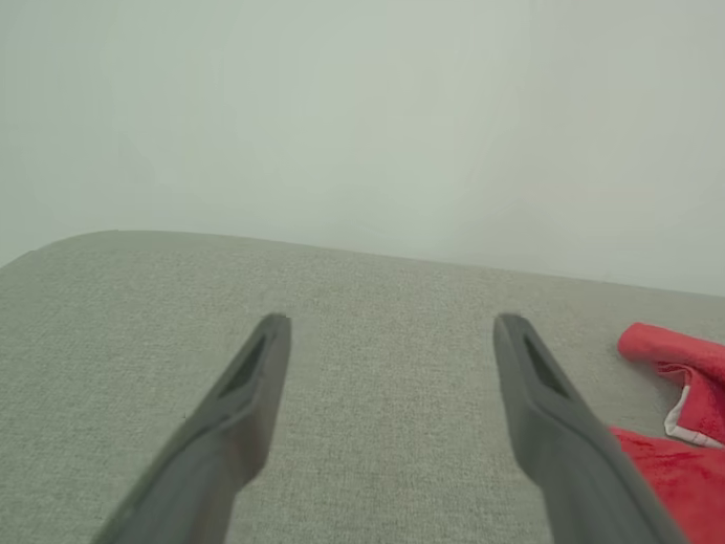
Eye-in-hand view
Farther one, the spot at pixel (587, 202) or the spot at pixel (371, 333)?
The spot at pixel (587, 202)
Need depth of the spot at pixel (202, 26) from the camera. (Unit: m) A rough figure will do.
0.50 meters
Could you estimate how far the spot at pixel (160, 139) is from the camera in m? A rough figure will do.
0.55 meters
The spot at pixel (317, 307) or the spot at pixel (622, 127): which one is nearer the camera?
The spot at pixel (317, 307)
For the log: distance between the spot at pixel (371, 333) and the spot at pixel (160, 139) in m? A rough figure will do.
0.36 meters
camera to the spot at pixel (254, 11) distance pls
(Unit: m) A rough figure will do.
0.50 meters
Work out how far the spot at pixel (587, 202) is from the spot at pixel (317, 307). (Unit: m) A rough figure will do.
0.36 meters
